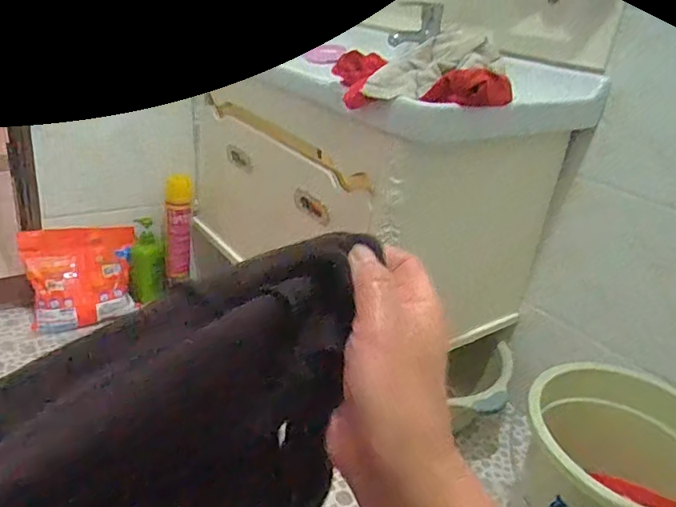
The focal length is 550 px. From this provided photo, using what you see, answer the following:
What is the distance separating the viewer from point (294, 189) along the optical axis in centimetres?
104.5

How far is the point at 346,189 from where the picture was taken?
3.013ft

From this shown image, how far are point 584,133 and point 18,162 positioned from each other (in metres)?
1.204

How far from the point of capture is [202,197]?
4.604ft

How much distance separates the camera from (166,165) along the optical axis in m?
1.370

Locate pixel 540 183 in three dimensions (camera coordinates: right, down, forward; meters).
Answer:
(0.432, -0.149, 1.165)

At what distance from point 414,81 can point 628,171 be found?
49.7 centimetres

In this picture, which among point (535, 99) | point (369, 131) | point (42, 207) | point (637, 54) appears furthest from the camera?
point (42, 207)

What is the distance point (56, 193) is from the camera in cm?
126.9

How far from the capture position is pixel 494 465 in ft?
3.623

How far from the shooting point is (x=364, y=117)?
835 millimetres

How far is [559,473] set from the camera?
0.779 meters

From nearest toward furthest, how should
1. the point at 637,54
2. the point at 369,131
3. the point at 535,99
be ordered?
the point at 369,131
the point at 637,54
the point at 535,99

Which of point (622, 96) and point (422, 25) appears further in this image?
point (422, 25)

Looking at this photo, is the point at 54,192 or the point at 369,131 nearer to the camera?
the point at 369,131

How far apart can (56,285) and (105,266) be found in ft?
0.379

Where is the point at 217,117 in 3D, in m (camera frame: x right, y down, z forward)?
(-0.273, -0.307, 1.235)

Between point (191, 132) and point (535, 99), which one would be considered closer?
point (535, 99)

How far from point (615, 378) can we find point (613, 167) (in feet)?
1.319

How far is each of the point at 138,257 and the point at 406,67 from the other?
0.885 metres

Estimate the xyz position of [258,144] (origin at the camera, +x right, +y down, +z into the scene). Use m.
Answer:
(-0.164, -0.226, 1.128)

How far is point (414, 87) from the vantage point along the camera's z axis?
2.524 feet

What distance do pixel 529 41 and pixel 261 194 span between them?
62.3 cm
